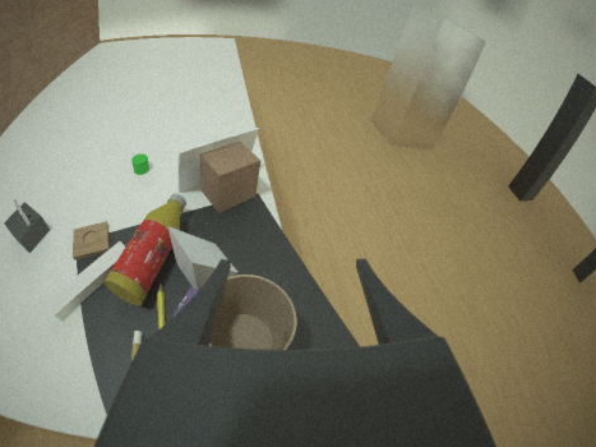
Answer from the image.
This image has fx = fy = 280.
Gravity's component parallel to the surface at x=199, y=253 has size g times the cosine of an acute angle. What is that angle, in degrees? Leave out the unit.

37

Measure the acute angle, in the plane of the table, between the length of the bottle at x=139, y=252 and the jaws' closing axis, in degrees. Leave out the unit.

79

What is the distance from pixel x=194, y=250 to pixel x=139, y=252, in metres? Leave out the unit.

0.076

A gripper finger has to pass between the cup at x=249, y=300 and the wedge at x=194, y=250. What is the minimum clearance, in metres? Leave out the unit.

0.039

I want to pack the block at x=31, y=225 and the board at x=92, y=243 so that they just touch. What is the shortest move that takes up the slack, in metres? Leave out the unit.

0.058

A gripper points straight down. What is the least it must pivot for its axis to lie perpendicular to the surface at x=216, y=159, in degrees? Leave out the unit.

1

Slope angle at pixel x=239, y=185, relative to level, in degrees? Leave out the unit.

90

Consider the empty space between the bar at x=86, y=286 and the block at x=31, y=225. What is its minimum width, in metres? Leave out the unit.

0.124

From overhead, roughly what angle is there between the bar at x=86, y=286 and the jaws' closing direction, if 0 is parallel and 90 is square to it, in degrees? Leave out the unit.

58

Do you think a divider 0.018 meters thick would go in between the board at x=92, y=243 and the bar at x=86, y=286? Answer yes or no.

no

